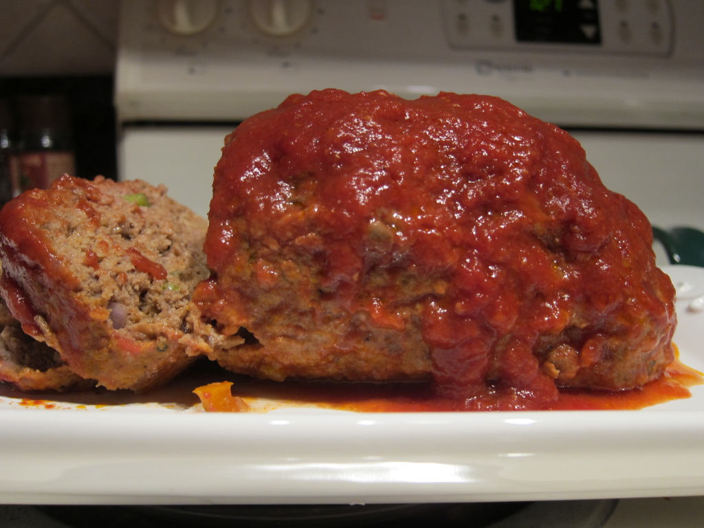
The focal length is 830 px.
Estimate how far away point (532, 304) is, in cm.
44.7
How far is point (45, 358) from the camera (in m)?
0.458
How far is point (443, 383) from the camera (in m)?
0.454
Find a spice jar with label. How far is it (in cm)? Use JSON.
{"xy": [44, 141], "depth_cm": 76.3}
